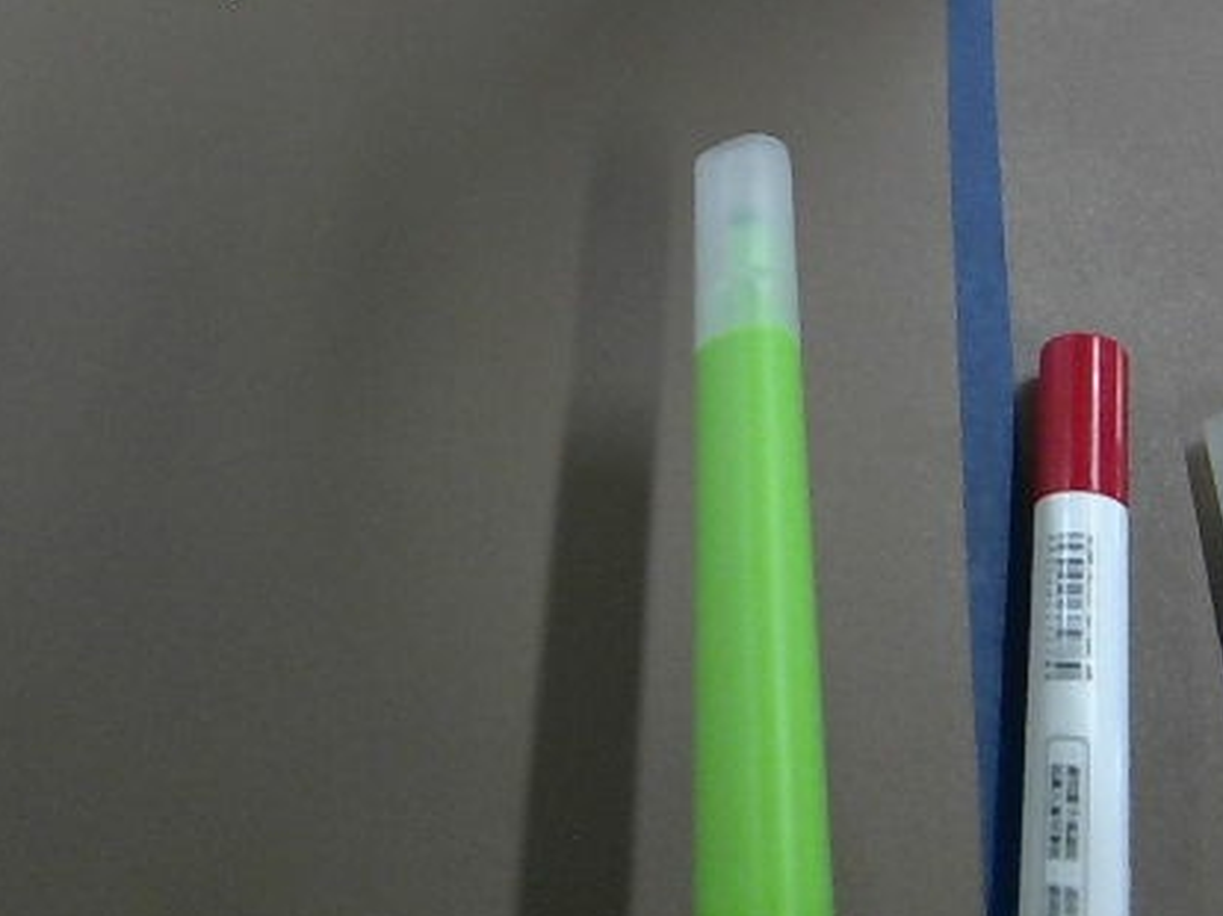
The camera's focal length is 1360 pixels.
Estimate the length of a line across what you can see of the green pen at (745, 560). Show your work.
Physical size ≈ 1.5 cm
Edge pixels: (699, 563), (811, 556)
Apparent size = √((811 − 699)² + (563 − 556)²) = 112 px
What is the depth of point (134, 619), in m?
0.224
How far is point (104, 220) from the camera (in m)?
0.266
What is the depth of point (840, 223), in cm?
26.7
